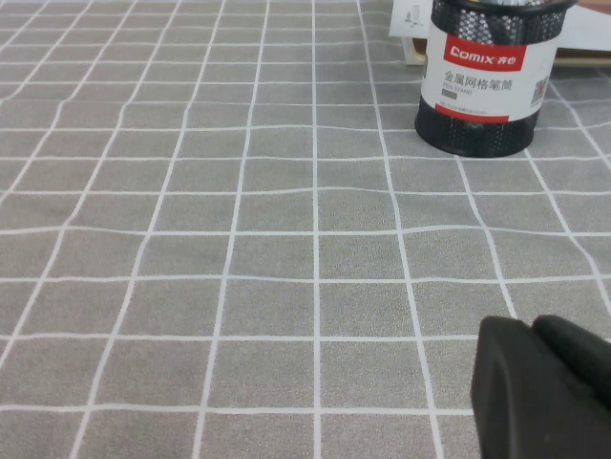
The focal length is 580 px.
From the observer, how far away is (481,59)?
0.333 m

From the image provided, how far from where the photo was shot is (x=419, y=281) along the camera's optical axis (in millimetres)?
291

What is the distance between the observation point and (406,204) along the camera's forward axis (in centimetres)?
34.0

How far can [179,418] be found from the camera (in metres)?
0.243

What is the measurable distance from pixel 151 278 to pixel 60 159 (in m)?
0.155

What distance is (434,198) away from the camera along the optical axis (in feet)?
1.123

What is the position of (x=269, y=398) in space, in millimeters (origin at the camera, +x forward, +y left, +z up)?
(247, 16, -69)

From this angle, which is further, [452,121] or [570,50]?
[570,50]

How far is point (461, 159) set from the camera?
1.228ft

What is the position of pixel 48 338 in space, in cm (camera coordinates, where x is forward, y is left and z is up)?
(28.4, 12.6, -5.0)

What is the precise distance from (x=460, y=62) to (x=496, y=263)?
0.124m

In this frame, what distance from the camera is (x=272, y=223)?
33.8 centimetres

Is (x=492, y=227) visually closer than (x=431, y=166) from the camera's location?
Yes

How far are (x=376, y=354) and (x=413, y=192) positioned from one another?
12.4 cm

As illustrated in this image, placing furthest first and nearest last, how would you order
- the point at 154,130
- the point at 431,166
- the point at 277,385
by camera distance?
1. the point at 154,130
2. the point at 431,166
3. the point at 277,385

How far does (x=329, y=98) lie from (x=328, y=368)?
257mm

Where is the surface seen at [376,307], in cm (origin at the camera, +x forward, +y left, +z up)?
(28.0, -3.3, -3.5)

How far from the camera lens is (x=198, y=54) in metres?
0.532

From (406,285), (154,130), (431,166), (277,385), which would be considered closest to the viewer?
(277,385)

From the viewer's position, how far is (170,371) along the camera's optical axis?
26.2 cm

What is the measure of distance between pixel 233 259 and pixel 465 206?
0.445 ft

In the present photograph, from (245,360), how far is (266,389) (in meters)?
0.019

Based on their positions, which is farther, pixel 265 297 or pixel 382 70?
pixel 382 70
